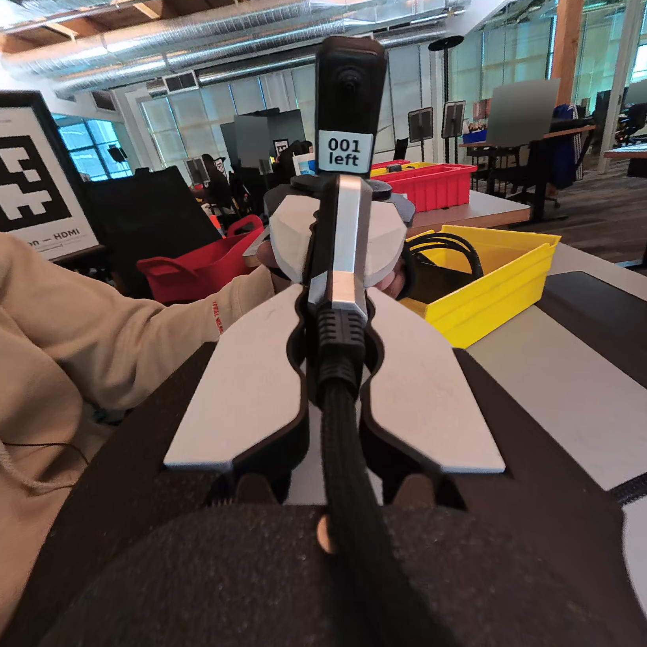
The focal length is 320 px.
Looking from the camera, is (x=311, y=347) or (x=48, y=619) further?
(x=311, y=347)

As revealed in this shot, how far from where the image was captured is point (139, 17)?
4.612 m

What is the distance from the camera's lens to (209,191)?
413.4 centimetres

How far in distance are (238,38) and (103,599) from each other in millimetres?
6684

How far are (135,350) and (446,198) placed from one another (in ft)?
2.906

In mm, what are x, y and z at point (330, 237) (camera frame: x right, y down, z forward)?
(3, -30, 109)

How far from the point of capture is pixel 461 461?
64 mm

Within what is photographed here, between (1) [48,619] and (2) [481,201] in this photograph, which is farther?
(2) [481,201]

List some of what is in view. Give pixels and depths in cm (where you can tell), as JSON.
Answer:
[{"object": "braided cable", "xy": [348, 464]}, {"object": "yellow bin", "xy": [504, 276], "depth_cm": 39.5}]

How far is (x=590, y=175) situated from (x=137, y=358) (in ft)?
20.685

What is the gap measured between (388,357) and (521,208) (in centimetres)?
88.3

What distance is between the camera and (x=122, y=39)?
453.3cm

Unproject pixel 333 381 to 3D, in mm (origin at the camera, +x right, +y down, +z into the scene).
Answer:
(3, 15, 85)

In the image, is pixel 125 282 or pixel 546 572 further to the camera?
pixel 125 282

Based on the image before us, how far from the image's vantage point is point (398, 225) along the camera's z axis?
0.162 metres

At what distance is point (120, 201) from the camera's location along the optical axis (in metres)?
1.065

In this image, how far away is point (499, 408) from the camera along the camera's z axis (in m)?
0.075

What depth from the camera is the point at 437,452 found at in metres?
0.066
